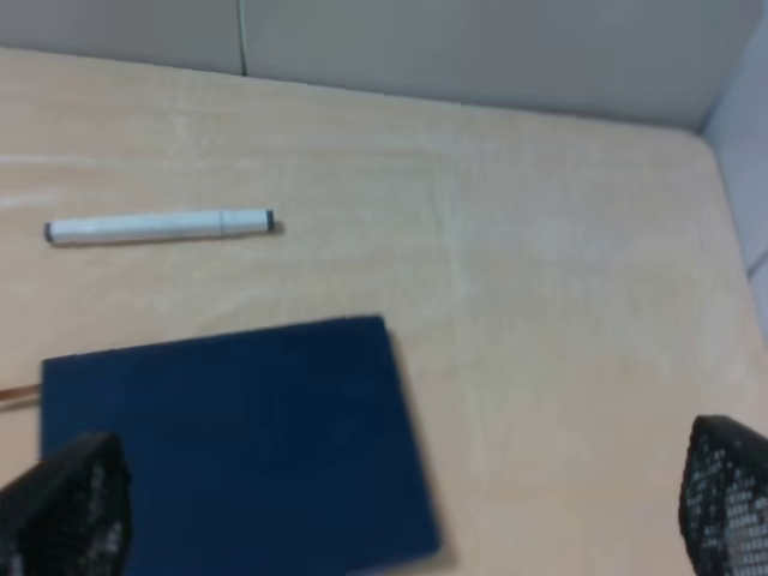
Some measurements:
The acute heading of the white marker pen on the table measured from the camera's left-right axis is 11 deg.
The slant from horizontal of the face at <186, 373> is 2 deg.
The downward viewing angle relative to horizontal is 57 deg.
